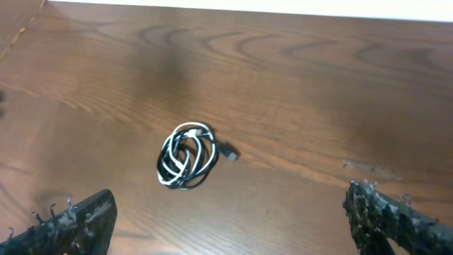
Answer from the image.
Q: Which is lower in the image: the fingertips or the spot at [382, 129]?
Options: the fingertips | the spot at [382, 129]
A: the fingertips
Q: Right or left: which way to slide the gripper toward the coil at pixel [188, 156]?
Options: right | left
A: left
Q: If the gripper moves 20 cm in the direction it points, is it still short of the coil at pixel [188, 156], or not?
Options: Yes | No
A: Yes
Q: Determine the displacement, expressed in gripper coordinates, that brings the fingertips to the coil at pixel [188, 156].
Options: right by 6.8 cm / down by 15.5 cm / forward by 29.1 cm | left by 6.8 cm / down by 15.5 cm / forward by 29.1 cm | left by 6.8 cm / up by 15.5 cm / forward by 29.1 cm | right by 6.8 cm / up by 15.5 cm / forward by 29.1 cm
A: left by 6.8 cm / down by 15.5 cm / forward by 29.1 cm
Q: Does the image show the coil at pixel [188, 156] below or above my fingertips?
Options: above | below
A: above
